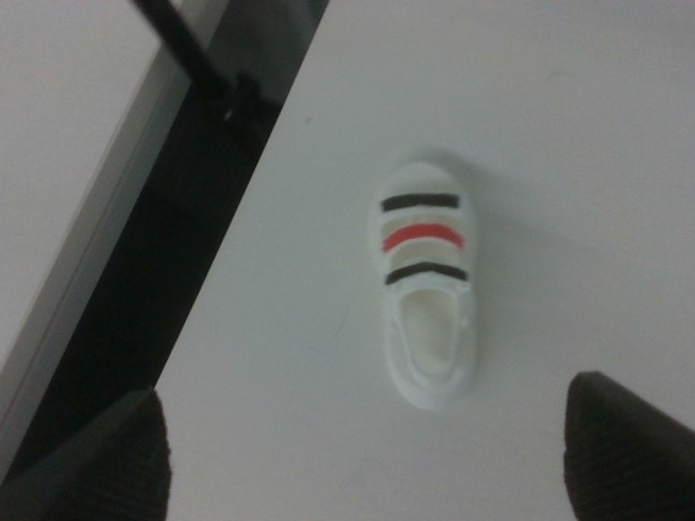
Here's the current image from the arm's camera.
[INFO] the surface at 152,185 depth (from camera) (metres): 0.423
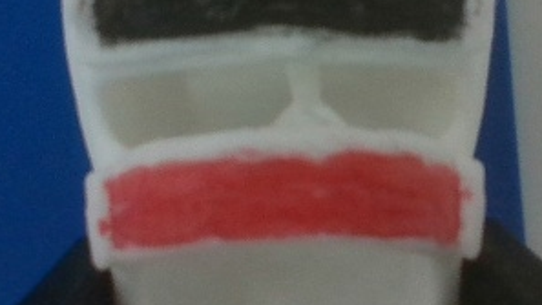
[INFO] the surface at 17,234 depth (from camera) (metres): 0.135
